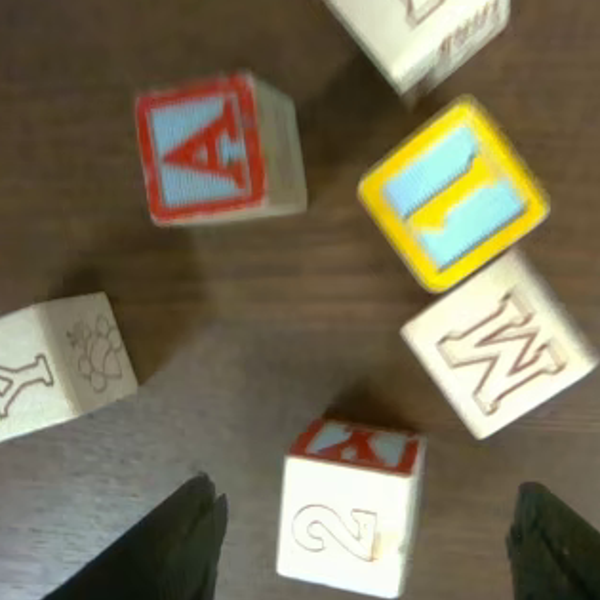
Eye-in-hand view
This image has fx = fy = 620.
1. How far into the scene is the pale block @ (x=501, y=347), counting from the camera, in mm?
131 mm.
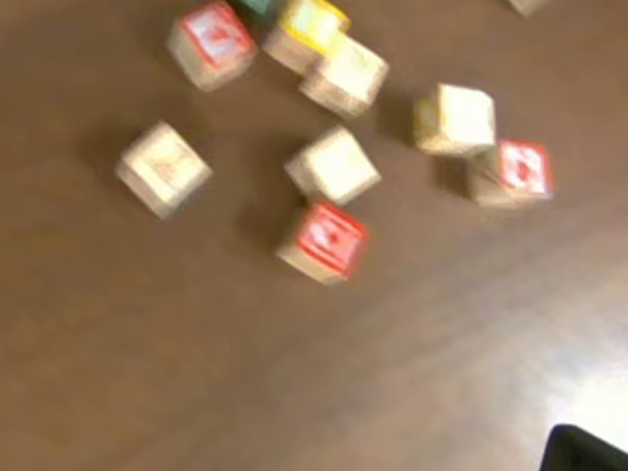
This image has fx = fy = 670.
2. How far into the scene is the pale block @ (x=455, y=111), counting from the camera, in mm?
380 mm.
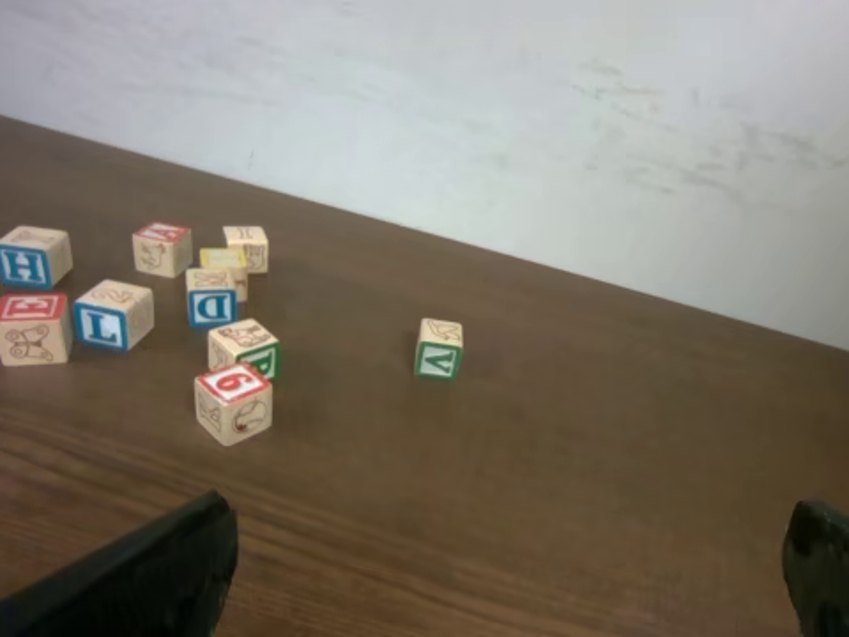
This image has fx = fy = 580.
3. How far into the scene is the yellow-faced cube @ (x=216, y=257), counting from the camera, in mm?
420 mm.
